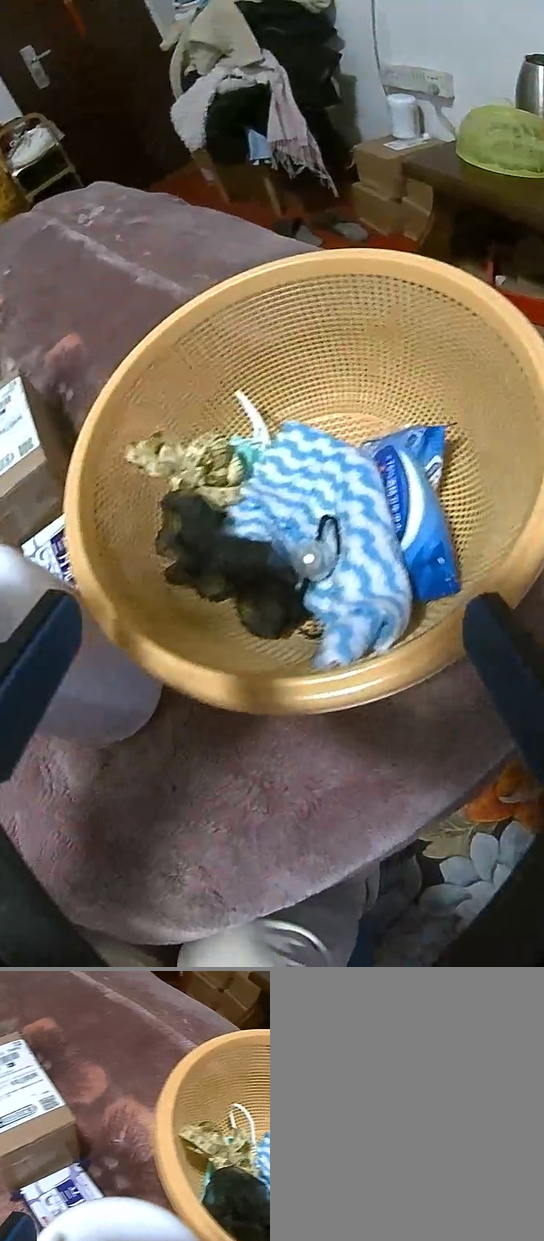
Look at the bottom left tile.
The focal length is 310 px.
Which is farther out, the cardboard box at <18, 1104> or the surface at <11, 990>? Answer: The surface at <11, 990>.
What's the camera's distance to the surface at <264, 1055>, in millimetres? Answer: Its depth is about 327 millimetres.
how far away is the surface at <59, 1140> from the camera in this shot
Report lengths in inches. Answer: It's 11.5 inches away.
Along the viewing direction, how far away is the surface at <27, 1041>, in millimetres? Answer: The depth is 450 millimetres.
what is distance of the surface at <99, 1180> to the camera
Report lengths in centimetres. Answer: I'd estimate 32.9 centimetres.
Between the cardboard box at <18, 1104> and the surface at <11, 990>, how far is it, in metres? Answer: They're about 0.337 metres apart.
